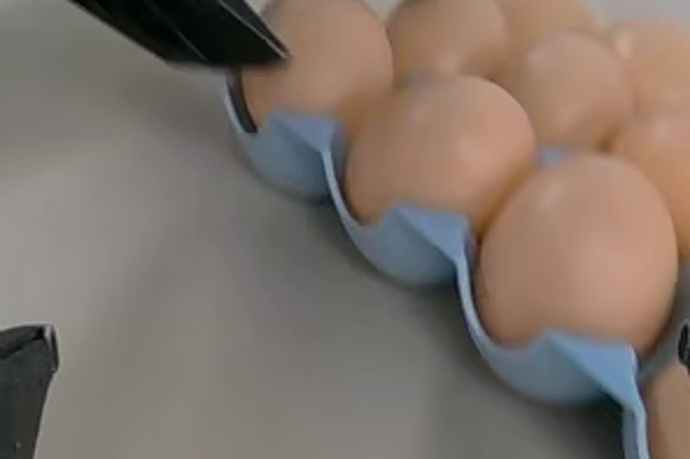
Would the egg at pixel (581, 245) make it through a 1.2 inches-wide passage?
No.
